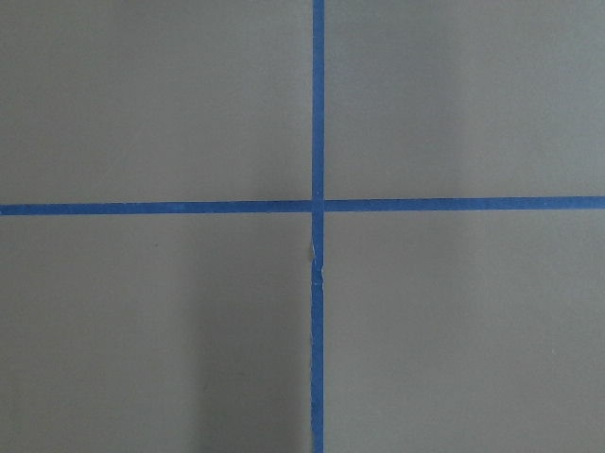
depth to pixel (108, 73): 39.7 centimeters
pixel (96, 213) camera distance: 38.5 centimeters
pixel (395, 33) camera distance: 37.6 centimeters
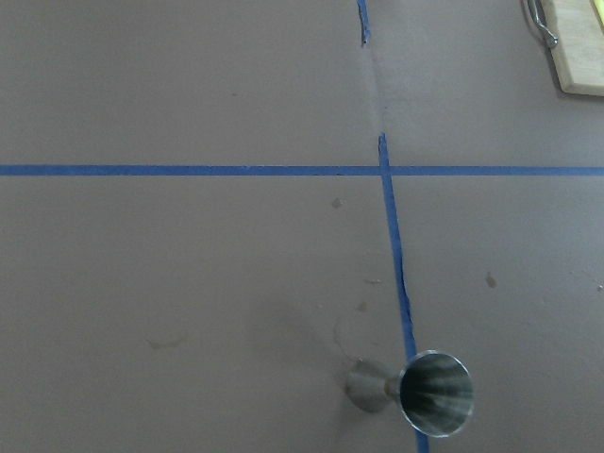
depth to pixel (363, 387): 36.3 centimeters
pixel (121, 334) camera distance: 34.1 centimeters
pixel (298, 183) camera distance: 40.8 centimeters
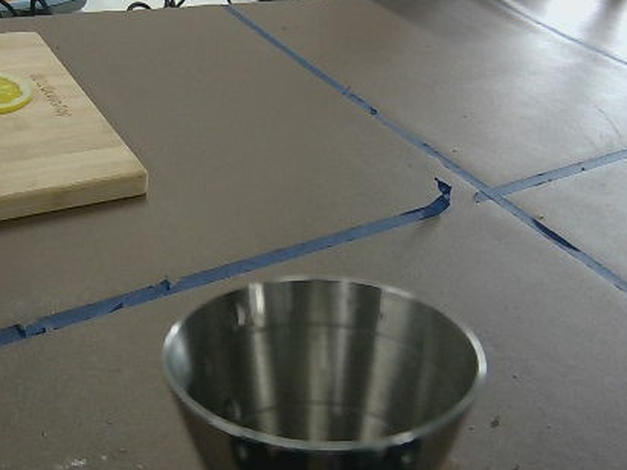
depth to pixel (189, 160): 49.5 centimeters
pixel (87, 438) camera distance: 29.8 centimeters
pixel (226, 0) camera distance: 109.9 centimeters
